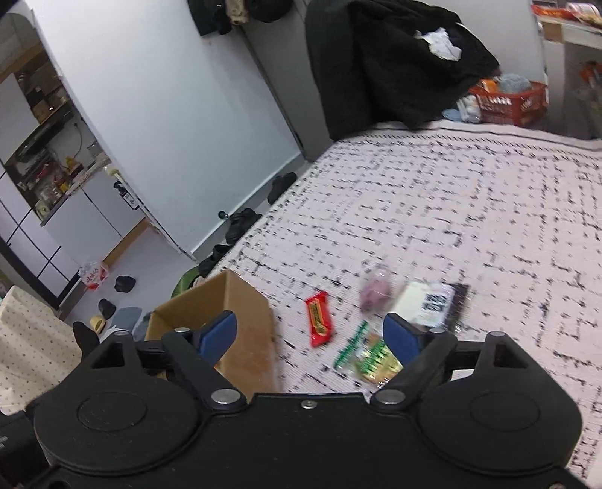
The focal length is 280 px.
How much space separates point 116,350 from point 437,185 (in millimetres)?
437

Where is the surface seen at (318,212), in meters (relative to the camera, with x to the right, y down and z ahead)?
(0.016, -0.062, 0.489)

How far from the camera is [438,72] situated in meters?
0.498

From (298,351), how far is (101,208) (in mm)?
2417

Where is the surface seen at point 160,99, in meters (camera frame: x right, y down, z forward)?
(-0.707, -0.711, 1.061)

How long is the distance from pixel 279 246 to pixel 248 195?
3.802ft

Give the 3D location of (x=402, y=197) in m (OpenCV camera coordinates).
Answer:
(0.145, -0.080, 0.416)

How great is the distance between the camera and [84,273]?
1.784 meters

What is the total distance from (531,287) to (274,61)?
1.516 meters

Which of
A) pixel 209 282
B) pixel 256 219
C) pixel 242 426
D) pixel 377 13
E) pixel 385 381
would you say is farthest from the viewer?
pixel 256 219

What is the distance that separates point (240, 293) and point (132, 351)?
23.3 cm

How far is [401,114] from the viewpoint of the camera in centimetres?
51.0

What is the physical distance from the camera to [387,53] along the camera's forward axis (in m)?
0.472

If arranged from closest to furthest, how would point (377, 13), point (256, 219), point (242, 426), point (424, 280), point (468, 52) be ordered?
1. point (242, 426)
2. point (424, 280)
3. point (377, 13)
4. point (468, 52)
5. point (256, 219)

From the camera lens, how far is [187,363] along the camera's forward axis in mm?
69

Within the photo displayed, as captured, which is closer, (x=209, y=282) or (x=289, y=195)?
(x=209, y=282)

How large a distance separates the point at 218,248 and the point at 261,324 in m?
1.013

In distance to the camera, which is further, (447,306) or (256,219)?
(256,219)

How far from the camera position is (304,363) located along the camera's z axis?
30.2cm

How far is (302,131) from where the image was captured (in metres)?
1.563

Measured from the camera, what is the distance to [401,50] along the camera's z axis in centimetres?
47.0

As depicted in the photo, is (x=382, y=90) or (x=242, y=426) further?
(x=382, y=90)

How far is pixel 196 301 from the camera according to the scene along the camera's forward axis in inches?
13.35
